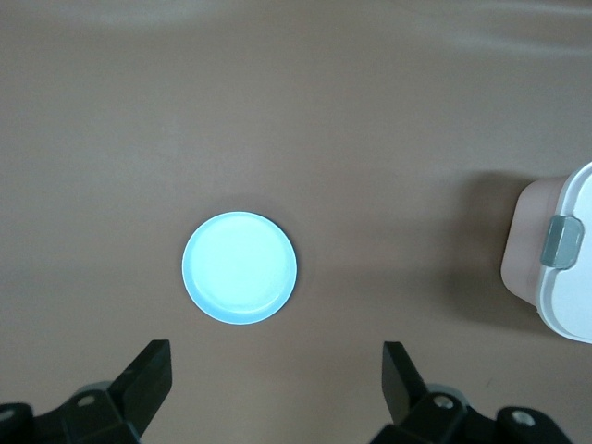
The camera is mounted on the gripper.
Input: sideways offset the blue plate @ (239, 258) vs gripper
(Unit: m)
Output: 0.090m left
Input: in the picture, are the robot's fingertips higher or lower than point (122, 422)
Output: higher
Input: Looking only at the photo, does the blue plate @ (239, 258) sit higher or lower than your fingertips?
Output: higher
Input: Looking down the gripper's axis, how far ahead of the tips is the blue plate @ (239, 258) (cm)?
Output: 43.0cm
